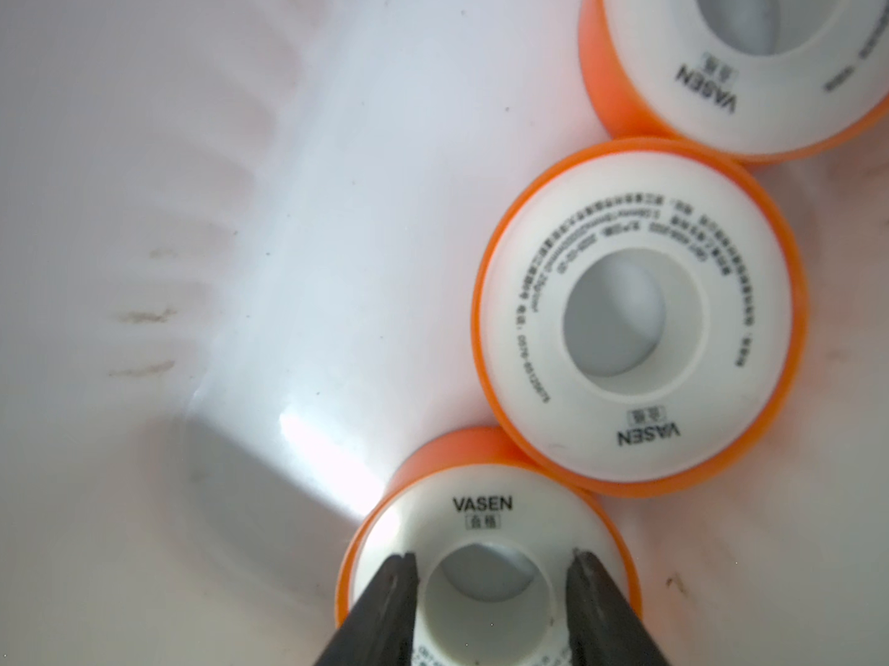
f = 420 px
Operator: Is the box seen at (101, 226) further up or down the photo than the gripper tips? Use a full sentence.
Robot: In the photo, the box seen at (101, 226) appears further up.
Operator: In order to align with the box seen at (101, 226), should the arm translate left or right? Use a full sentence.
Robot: The side of the gripper that the box seen at (101, 226) is on is the left.
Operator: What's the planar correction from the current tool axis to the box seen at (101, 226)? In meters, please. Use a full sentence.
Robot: Move the gripper 0.084 meters to the left and 0.068 meters up.
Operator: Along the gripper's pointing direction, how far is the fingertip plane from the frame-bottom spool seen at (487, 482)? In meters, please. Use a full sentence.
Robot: The remaining forward travel before the fingers are even with the frame-bottom spool seen at (487, 482) is 0.009 meters.
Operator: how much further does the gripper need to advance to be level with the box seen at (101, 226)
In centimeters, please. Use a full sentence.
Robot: To be level with the box seen at (101, 226), the gripper must still advance 2.6 centimeters.
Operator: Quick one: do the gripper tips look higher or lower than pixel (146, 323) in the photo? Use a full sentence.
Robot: In the photo, the gripper tips appear lower than pixel (146, 323).
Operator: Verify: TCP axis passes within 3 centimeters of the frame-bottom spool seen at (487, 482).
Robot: Yes
